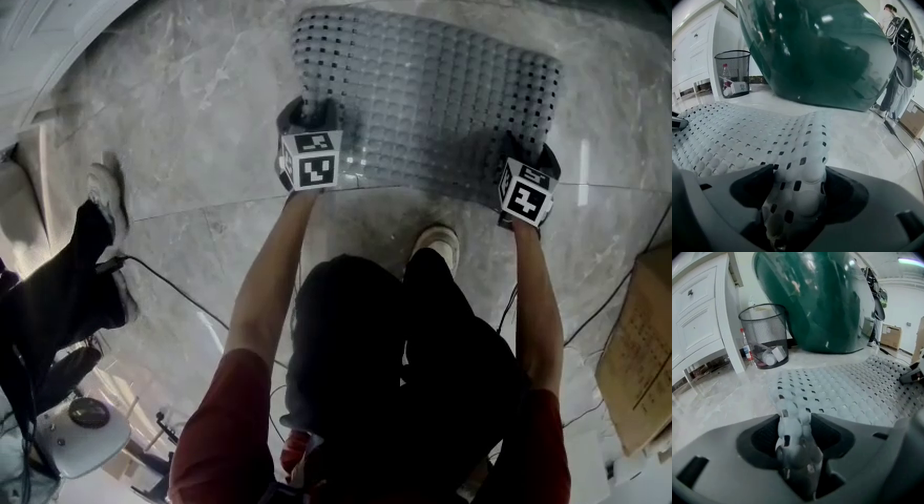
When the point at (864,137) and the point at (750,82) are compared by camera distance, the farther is the point at (750,82).
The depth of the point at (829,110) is 39.2 cm.
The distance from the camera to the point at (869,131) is 28.8 cm.
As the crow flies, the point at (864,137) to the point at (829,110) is 21.5 cm.
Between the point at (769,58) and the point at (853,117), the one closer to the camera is the point at (769,58).
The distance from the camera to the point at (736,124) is 14.7 cm.
